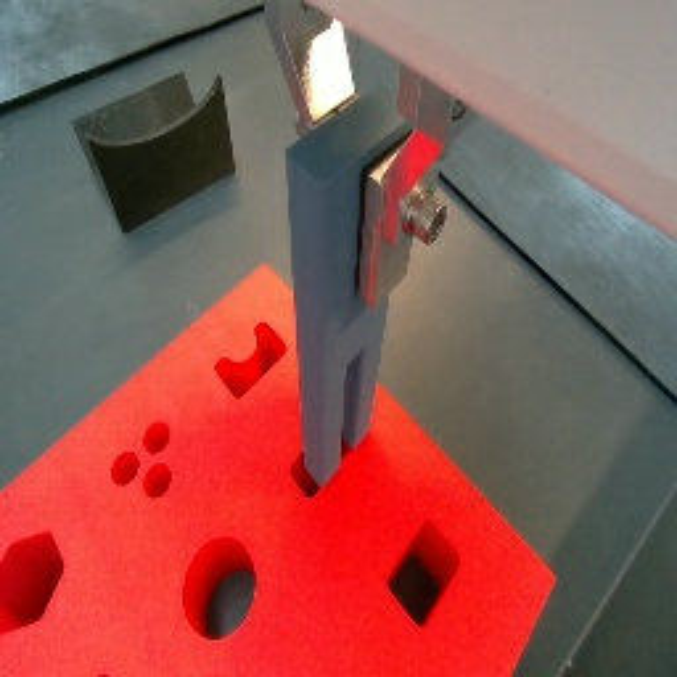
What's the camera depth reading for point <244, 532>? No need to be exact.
213 mm

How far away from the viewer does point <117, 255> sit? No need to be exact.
372 mm

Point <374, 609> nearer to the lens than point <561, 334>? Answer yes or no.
yes

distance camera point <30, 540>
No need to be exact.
212 mm

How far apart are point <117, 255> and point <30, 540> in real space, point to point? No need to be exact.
213 mm

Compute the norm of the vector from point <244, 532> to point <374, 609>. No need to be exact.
71 mm

